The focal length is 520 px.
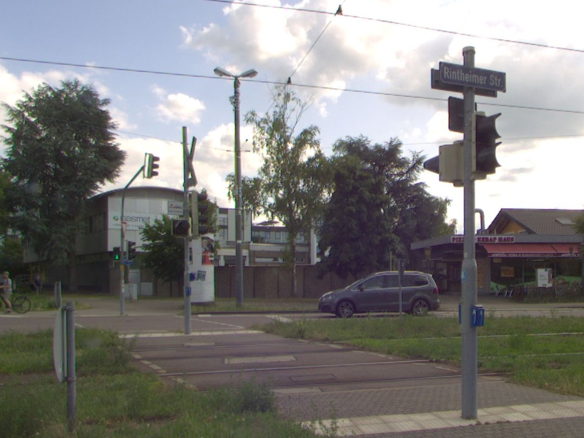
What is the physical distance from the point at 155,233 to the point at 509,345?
105ft

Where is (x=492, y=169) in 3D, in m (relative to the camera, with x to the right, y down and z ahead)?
(1.93, -0.46, 4.86)

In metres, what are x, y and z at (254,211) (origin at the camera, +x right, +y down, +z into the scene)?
(-2.17, -0.45, 32.42)

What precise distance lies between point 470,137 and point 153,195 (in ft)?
158

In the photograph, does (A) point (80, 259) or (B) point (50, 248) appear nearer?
(B) point (50, 248)

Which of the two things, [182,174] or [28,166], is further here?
[28,166]

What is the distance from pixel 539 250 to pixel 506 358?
87.7ft

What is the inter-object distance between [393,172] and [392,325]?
177 ft

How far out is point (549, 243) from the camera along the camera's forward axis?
33.3 m

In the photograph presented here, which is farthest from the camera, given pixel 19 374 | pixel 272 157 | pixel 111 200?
pixel 111 200

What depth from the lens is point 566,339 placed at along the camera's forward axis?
455 inches

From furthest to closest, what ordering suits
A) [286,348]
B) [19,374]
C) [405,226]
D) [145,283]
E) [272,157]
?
[405,226] → [145,283] → [272,157] → [286,348] → [19,374]

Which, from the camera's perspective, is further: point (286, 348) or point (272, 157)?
point (272, 157)

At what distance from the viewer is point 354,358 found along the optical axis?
30.2 feet

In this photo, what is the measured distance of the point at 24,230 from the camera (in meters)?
45.5

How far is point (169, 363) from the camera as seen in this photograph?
926 centimetres

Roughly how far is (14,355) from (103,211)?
41445 mm

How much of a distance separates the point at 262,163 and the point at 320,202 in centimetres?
462

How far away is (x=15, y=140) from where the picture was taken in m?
46.0

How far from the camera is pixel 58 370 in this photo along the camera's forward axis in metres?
8.76

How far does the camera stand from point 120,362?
8.84 metres

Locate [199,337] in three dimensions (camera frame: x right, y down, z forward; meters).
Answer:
(-2.23, 2.79, 12.94)

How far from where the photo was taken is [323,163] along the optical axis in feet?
109
